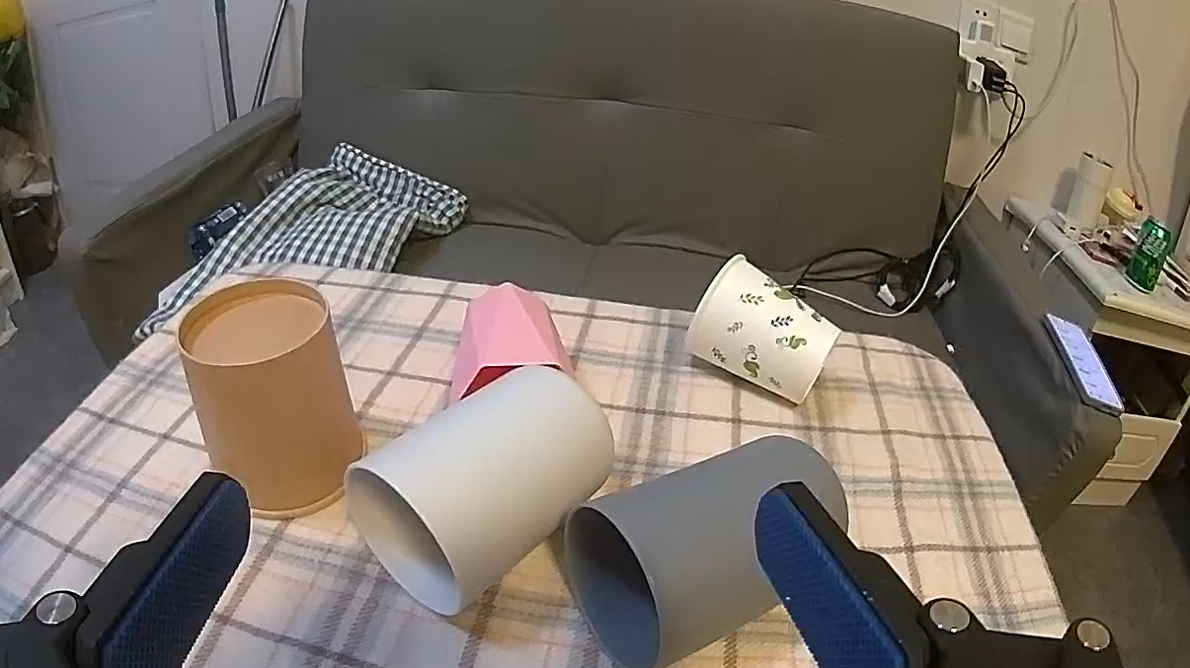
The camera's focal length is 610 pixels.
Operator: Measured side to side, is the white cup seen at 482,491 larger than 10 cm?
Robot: No
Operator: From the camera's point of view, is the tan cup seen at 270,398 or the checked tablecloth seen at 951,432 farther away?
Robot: Of the checked tablecloth and the tan cup seen at 270,398, the one sitting further away is the checked tablecloth.
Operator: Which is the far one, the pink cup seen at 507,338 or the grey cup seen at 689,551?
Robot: Of the pink cup seen at 507,338 and the grey cup seen at 689,551, the one farther from the camera is the pink cup.
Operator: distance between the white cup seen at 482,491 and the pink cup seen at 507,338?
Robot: Measured point to point, the white cup seen at 482,491 and the pink cup seen at 507,338 are 10.2 cm apart.
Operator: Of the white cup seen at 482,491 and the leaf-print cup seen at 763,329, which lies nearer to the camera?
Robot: Of the two, the white cup seen at 482,491 and the leaf-print cup seen at 763,329, the one nearest the camera is the white cup.
